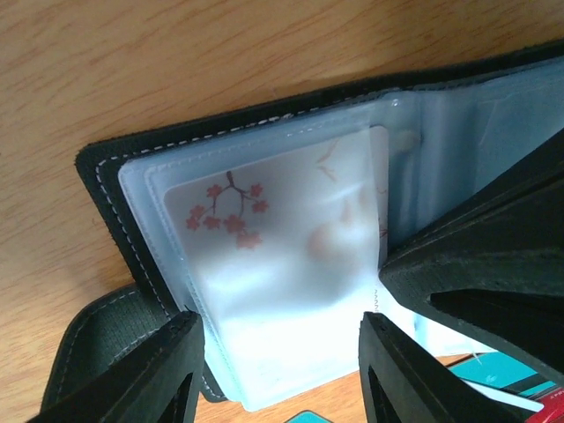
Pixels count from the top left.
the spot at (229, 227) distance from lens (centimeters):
8
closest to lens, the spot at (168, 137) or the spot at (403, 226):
spot at (168, 137)
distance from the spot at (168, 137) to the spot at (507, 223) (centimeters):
7
